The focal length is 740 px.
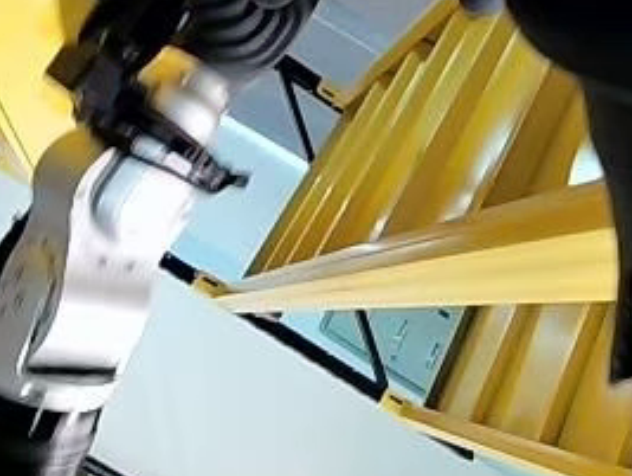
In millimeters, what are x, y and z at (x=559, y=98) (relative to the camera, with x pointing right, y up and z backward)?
(167, 96, -500)

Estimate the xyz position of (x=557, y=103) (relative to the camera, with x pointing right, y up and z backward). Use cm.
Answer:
(16.5, 9.3, -49.8)

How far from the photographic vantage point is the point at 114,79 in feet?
1.077

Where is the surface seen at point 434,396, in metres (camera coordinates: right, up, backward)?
(0.214, -0.284, -1.388)

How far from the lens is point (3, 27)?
2.177 feet

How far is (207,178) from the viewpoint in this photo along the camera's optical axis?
35.5cm

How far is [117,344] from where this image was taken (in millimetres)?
362

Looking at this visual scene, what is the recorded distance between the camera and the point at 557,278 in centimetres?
35.1

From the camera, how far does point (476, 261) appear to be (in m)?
0.390

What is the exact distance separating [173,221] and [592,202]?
187mm

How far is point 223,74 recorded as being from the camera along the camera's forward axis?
35.1 cm

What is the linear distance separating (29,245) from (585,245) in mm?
240

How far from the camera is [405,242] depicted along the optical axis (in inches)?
20.01

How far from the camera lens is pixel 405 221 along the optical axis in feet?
2.137

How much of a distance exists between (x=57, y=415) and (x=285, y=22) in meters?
0.215
